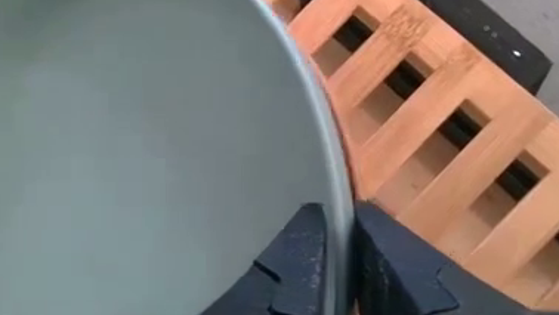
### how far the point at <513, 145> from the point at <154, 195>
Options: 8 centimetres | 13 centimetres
13 centimetres

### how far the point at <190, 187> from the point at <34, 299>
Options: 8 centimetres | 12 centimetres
8 centimetres

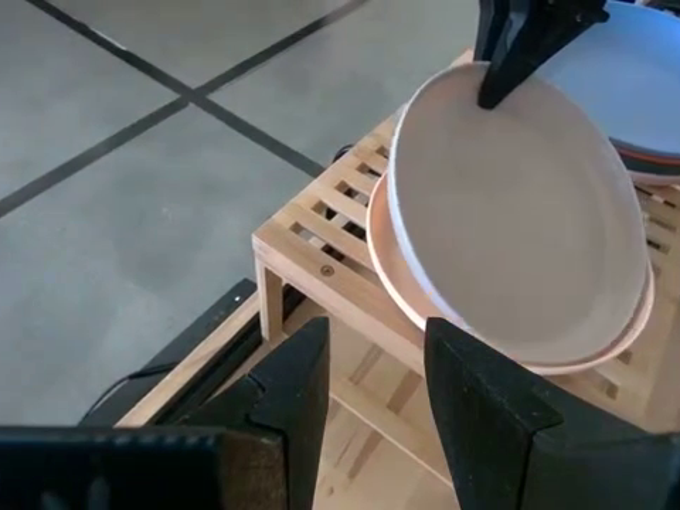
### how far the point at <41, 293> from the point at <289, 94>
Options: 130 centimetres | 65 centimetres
130 centimetres

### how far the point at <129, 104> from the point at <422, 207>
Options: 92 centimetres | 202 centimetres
202 centimetres

